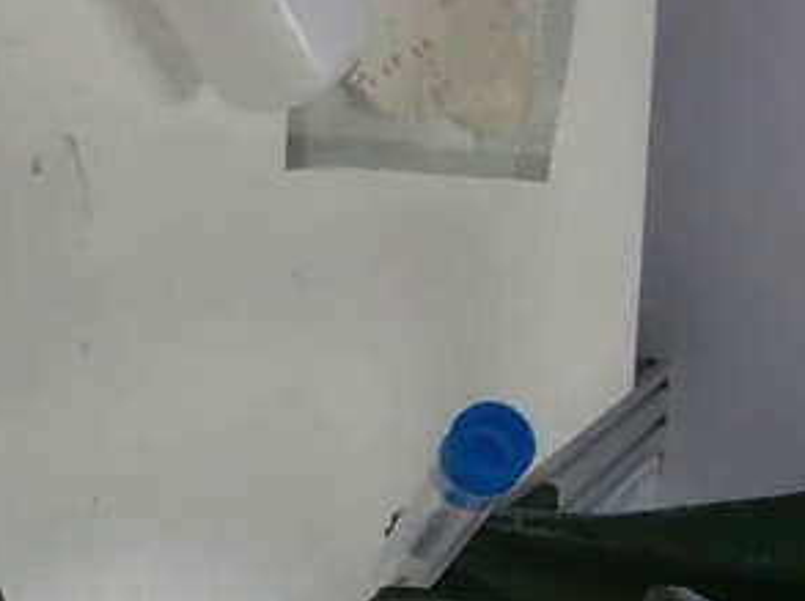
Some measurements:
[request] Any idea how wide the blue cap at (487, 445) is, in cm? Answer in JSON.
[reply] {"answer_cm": 1.3}
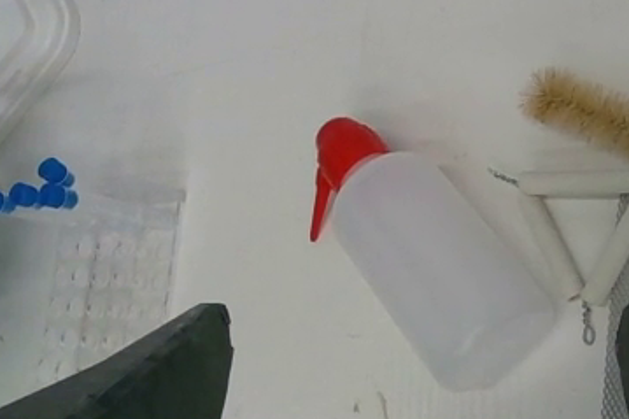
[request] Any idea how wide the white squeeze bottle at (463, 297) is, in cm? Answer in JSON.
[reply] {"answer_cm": 5.7}
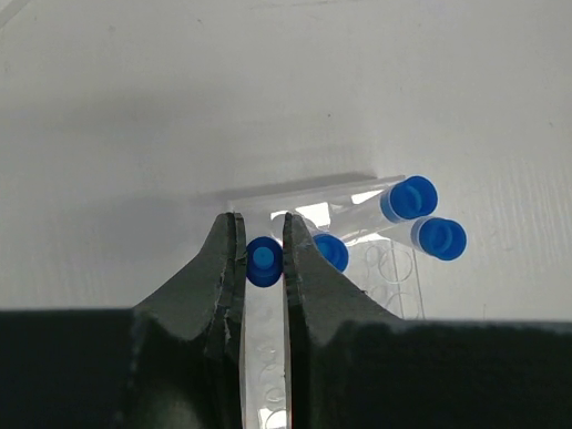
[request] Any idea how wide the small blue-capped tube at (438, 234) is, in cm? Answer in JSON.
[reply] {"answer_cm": 1.1}
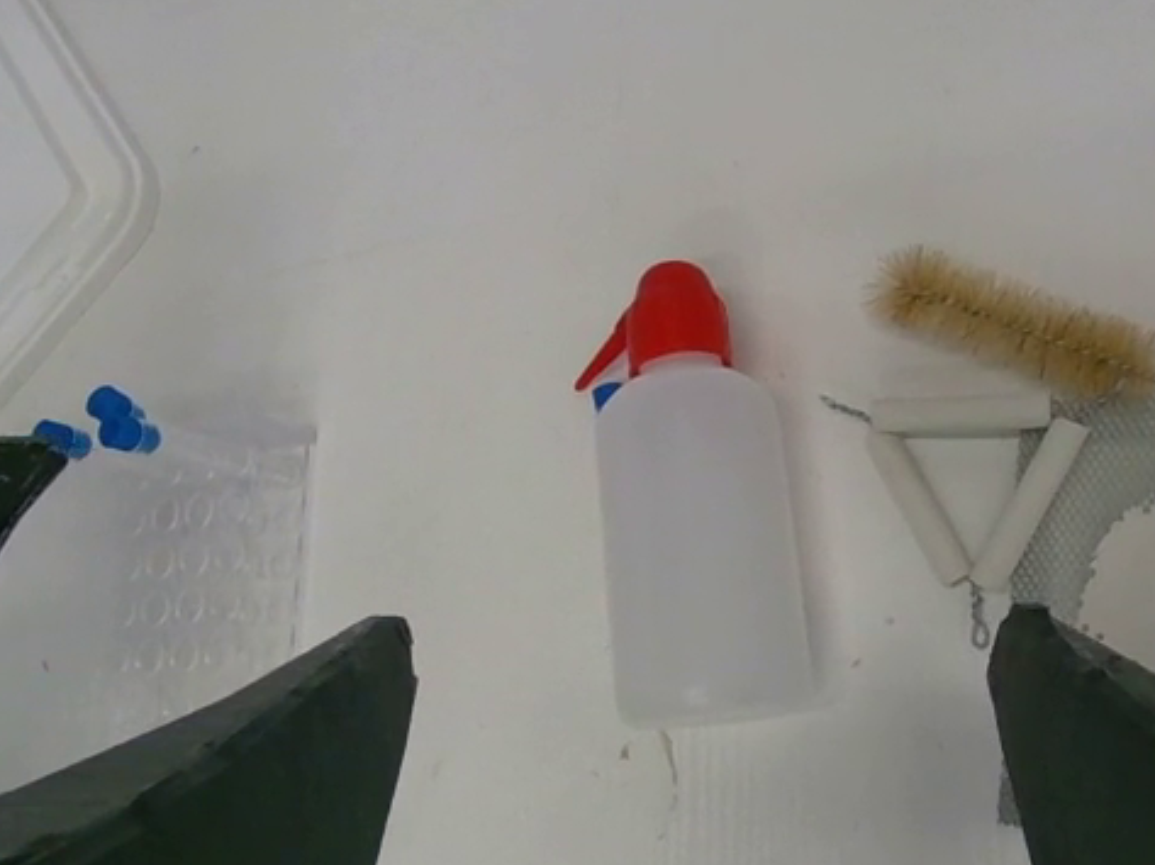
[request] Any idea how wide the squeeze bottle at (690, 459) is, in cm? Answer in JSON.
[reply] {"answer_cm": 5.8}
